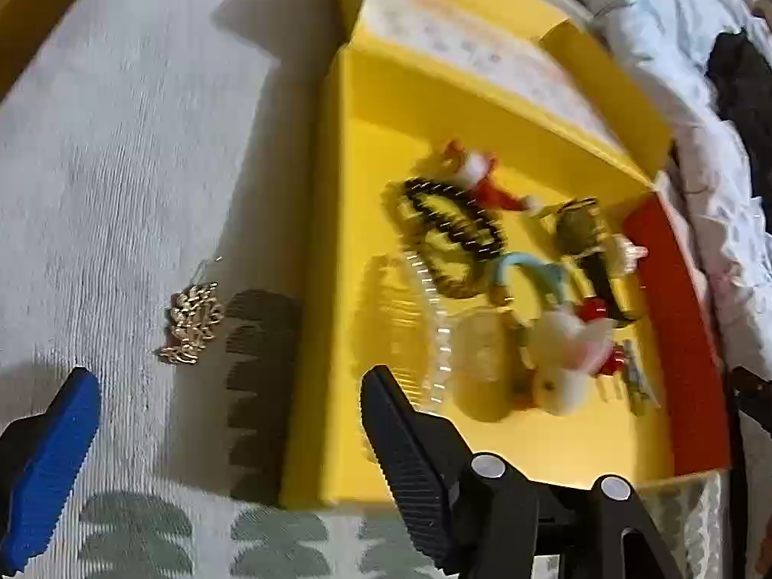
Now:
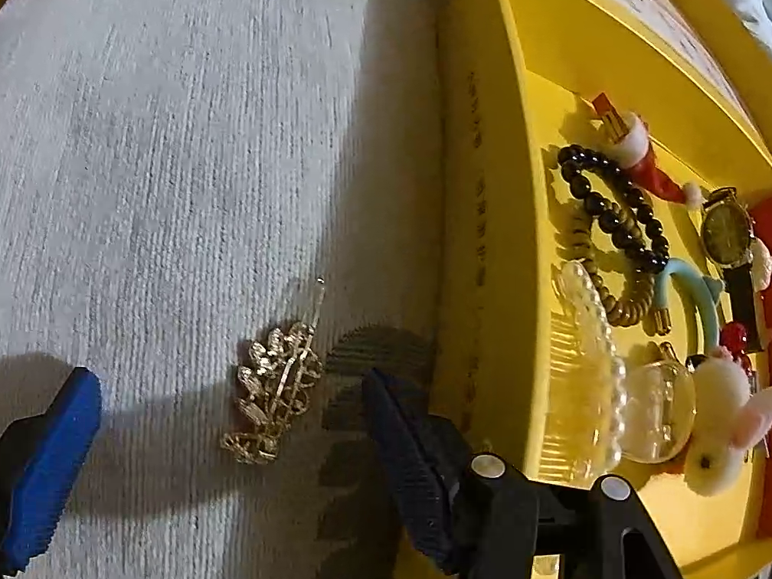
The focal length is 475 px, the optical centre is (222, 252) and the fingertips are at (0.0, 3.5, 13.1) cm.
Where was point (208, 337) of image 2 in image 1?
[152, 292]
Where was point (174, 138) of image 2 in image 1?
[133, 181]
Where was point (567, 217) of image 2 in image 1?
[414, 226]
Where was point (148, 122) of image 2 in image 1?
[116, 172]
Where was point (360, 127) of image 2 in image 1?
[250, 174]
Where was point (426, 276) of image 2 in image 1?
[295, 262]
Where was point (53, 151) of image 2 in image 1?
[55, 192]
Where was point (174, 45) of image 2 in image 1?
[133, 126]
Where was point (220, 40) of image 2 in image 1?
[162, 123]
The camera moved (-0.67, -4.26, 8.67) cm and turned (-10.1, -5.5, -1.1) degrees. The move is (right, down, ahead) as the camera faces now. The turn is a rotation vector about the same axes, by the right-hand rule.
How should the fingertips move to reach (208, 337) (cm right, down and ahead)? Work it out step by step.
Same point in image 1: (152, 292)
Lens distortion: small
With the camera's turn undone = (152, 292) rotated by (10.1, 5.5, 1.1) degrees = (198, 207)
Shift in y = 207 - 337 = -130 px
Pixels from centre = 207 - 252 = -45 px
Depth = (focal length × move down - pixels from centre × move ahead) / shift = (475 × (-4.26) - (-45) × 8.67) / (-130) = (-2023.5 - (-390.15)) / (-130) = -1633.35 / (-130) = 12.6 cm
Right of the camera = (x - centre x) × depth / focal length = (208 - 222) × 12.6 / 475 = -0.4 cm
Down from the camera = (y - centre y) × depth / focal length = (337 - 252) × 12.6 / 475 = 2.3 cm
Offset = (right, down, depth) - fingertips = (-0.4, 2.3, 12.6) - (0.0, 3.5, 13.1) = (-0.4, -1.2, -0.5) cm
If I closed now, would that point be between the fingertips? maybe
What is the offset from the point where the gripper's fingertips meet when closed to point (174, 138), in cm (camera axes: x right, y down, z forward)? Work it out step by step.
Same point in image 1: (133, 181)
Lens distortion: small
With the camera's turn undone = (133, 181) rotated by (10.1, 5.5, 1.1) degrees = (179, 92)
Shift in y = 92 - 138 = -46 px
Pixels from centre = 92 - 252 = -160 px
Depth = (focal length × move down - pixels from centre × move ahead) / shift = (475 × (-4.26) - (-160) × 8.67) / (-46) = (-2023.5 - (-1387.2)) / (-46) = -636.3 / (-46) = 13.8 cm
Right of the camera = (x - centre x) × depth / focal length = (174 - 222) × 13.8 / 475 = -1.4 cm
Down from the camera = (y - centre y) × depth / focal length = (138 - 252) × 13.8 / 475 = -3.3 cm
Offset = (right, down, depth) - fingertips = (-1.4, -3.3, 13.8) - (0.0, 3.5, 13.1) = (-1.4, -6.8, 0.7) cm
If I closed now, would that point be between the fingertips? no
